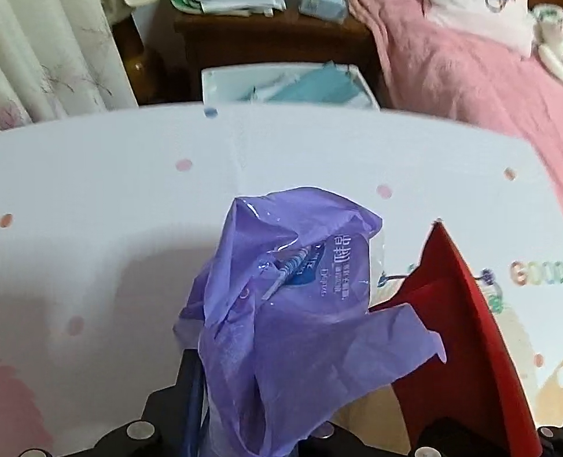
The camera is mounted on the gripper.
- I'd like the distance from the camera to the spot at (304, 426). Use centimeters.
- around 7.3 centimeters
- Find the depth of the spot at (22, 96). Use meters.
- around 0.446 meters
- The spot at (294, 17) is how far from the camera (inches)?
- around 32.1 inches
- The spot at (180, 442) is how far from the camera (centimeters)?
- around 6.8 centimeters
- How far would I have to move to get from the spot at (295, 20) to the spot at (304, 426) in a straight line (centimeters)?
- around 93.9 centimeters
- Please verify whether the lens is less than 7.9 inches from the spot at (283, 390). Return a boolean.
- true
